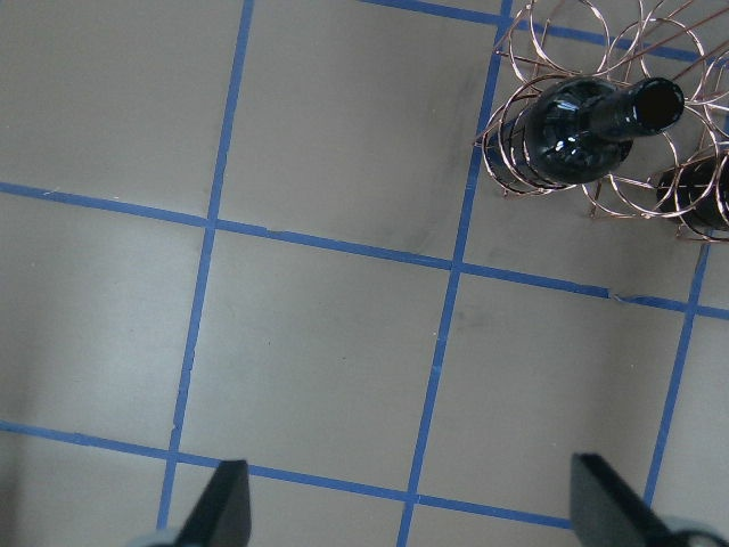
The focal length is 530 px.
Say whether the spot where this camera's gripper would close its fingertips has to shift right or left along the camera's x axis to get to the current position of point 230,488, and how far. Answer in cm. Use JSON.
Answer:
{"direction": "left", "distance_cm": 4.5}

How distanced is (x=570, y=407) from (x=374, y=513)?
0.225 m

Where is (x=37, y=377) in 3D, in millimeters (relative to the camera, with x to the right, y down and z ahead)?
(-335, 108, 526)

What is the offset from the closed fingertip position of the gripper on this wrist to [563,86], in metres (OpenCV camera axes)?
(0.114, -0.180, 0.183)

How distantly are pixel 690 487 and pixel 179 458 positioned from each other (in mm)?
521

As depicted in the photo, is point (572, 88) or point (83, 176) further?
point (83, 176)

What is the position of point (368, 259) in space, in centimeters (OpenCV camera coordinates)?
(-0.3, -1.1, 51.8)

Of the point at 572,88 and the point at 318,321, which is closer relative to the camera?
the point at 572,88

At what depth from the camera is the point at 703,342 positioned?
0.523m

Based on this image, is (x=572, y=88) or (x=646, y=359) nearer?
(x=572, y=88)

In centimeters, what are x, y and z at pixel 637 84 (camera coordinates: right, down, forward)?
(13.4, -9.3, 26.4)

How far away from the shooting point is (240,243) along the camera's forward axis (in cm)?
51.7

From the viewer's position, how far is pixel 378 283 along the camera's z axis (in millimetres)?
519

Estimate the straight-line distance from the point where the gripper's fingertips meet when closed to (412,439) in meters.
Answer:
0.388

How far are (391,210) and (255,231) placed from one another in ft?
0.441

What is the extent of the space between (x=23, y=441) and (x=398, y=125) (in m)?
0.492

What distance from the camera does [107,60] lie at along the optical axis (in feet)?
1.656

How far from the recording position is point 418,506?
0.535 m

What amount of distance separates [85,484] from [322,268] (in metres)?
0.328

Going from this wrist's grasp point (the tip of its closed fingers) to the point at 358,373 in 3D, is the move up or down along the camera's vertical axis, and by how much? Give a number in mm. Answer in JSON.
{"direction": "down", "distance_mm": 43}

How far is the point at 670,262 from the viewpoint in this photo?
0.518 m

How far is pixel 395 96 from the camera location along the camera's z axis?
50.7 cm

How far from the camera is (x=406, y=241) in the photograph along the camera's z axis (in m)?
0.517

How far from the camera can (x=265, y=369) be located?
52.5cm
